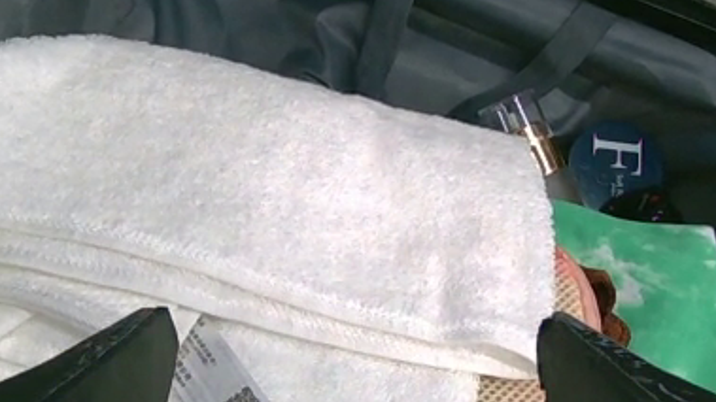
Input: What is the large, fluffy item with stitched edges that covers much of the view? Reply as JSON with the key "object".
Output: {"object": "towel"}
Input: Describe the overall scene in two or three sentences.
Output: A white, fluffy towel lies folded across a dark fabric-lined space with straps, which looks like the inside of a suitcase or bag. To its right are a small bottle with a clear cap, a dark round item marked with a letter F, and something green and shiny. Two dark gripper fingers reach in from the bottom corners.
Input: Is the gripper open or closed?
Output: It is open.
Input: How far should the end effector advance along its axis to be level with the point at x=189, y=182 (centimeters)?
Output: 13.4 centimetres.
